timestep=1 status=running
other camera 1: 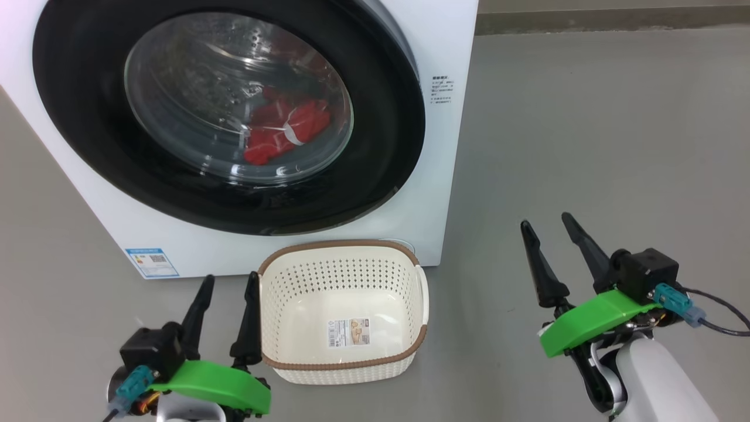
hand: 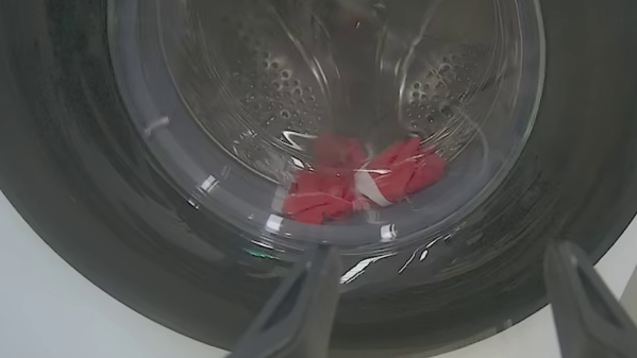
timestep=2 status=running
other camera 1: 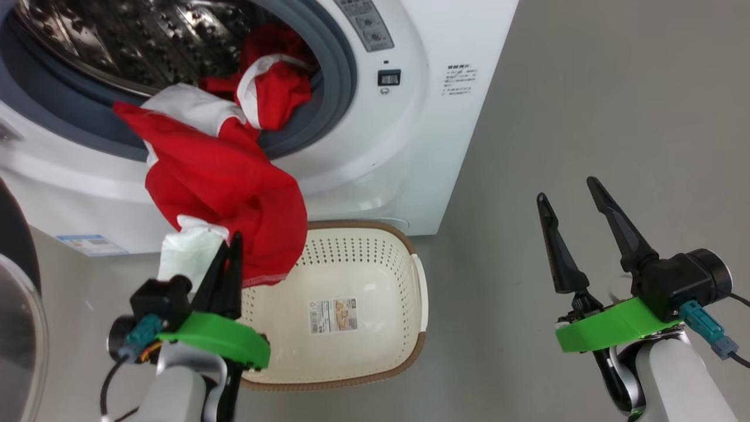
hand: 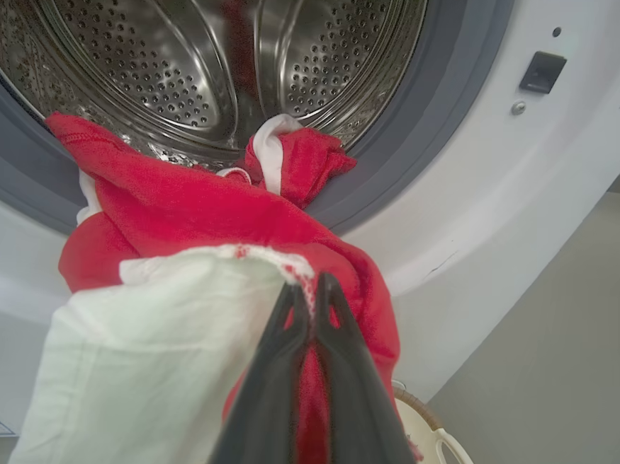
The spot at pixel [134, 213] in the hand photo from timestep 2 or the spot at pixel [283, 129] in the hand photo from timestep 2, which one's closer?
The spot at pixel [134, 213] in the hand photo from timestep 2 is closest.

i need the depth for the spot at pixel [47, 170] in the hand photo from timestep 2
I'd say 23.5 cm.

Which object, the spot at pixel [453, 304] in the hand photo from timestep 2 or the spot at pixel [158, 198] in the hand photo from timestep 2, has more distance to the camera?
It would be the spot at pixel [453, 304] in the hand photo from timestep 2.

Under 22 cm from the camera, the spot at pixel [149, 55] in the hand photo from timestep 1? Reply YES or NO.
NO.

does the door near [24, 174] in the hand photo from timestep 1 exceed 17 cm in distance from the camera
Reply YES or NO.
YES.

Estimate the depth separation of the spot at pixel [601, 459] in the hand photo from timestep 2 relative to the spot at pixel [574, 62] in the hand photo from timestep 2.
The spot at pixel [601, 459] in the hand photo from timestep 2 is 29.6 cm farther back.

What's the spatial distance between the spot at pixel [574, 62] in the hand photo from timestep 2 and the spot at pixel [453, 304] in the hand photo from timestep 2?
Around 21.7 cm.

